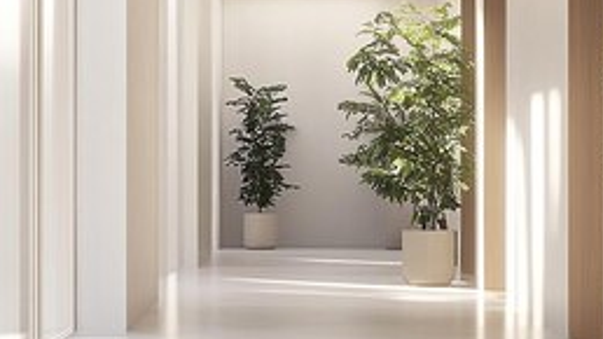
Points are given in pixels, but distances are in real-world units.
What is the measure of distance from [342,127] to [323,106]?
436 millimetres

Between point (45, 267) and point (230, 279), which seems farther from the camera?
point (230, 279)

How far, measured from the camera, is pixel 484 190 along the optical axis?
14.9m

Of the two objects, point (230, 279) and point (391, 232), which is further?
point (391, 232)

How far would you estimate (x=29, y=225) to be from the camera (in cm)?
842

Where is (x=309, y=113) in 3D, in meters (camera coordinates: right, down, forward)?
(0.12, -0.85, 22.82)

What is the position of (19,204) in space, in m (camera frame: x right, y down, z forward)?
(-1.54, 0.19, 8.21)

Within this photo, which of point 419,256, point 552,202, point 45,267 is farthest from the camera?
point 419,256

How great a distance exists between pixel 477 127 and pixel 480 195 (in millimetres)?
825

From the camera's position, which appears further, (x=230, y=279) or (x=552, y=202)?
(x=230, y=279)

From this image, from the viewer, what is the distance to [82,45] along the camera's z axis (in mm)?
9816

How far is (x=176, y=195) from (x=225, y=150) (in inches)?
282

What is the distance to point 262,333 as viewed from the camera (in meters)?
10.2

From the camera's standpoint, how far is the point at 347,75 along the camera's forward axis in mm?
22545

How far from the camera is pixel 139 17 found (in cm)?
1063

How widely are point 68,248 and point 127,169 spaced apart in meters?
0.69

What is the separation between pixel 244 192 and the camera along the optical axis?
2207cm

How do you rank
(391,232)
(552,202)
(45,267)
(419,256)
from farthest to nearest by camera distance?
1. (391,232)
2. (419,256)
3. (552,202)
4. (45,267)

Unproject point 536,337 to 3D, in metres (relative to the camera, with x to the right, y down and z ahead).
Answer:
(1.61, 1.16, 10.28)

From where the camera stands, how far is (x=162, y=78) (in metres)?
13.8

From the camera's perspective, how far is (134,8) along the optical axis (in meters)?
10.3

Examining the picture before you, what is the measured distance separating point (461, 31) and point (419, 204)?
2.39m

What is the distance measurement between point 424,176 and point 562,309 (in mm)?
5071
